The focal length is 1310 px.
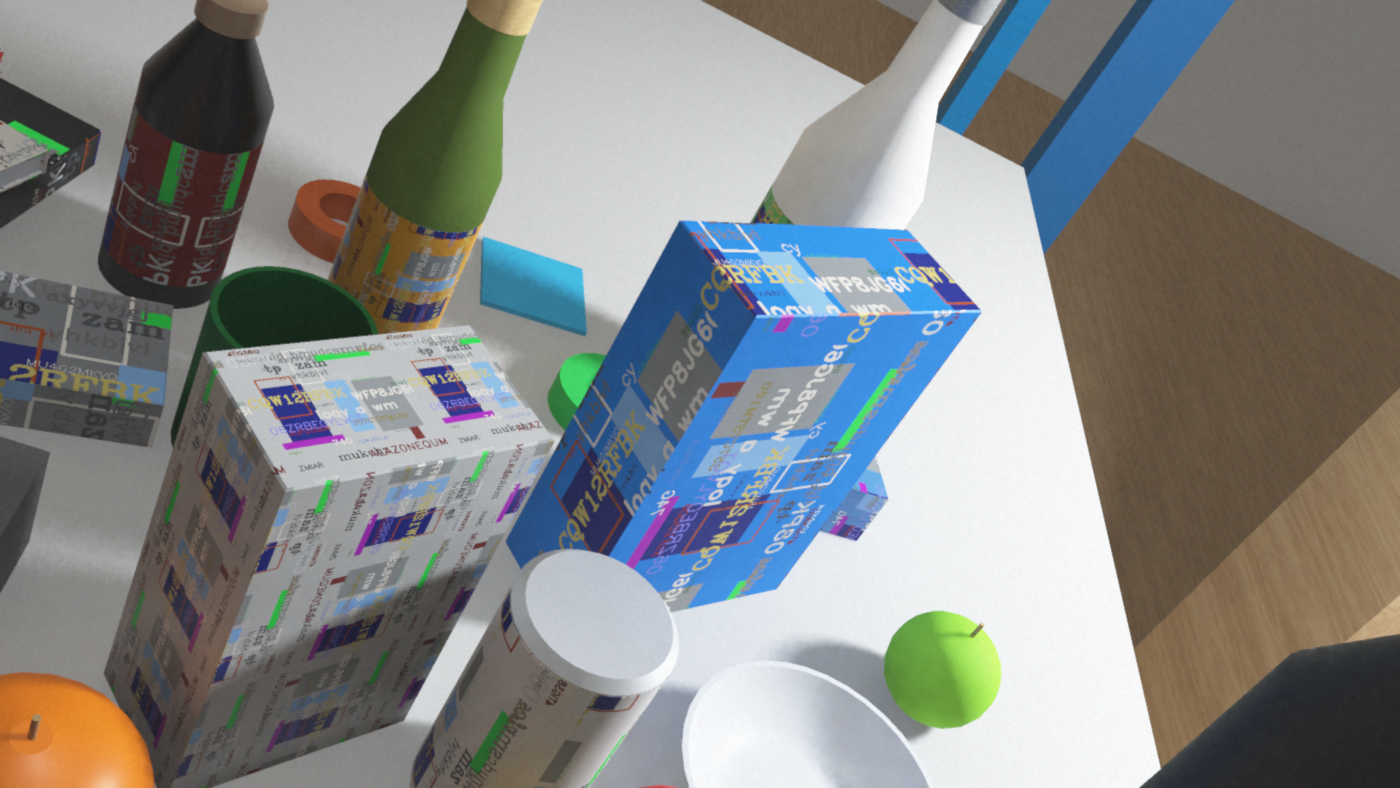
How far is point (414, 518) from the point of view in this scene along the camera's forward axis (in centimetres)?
43.8

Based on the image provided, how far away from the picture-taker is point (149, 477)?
0.584 meters

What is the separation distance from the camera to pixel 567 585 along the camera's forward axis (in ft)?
1.564

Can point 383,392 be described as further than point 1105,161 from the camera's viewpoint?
No

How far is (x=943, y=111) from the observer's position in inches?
94.18

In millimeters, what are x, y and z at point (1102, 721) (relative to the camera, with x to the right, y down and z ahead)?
(234, 191, 764)

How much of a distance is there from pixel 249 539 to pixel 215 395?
4.6 centimetres

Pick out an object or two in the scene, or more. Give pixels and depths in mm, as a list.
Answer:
- bottle [434, 175]: 601 mm
- tile [532, 286]: 823 mm

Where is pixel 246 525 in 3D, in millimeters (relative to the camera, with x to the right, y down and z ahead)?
(-140, 41, 404)

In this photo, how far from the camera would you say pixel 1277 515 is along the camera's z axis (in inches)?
75.47

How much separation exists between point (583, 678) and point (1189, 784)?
0.690ft

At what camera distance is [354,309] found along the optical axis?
610 mm

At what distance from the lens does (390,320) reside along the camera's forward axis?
0.649m

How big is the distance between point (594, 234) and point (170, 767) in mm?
517

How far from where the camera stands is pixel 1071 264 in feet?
12.552

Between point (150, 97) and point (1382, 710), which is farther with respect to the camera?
point (150, 97)

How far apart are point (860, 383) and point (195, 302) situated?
34.5 cm

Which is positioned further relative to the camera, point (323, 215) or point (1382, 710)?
point (323, 215)
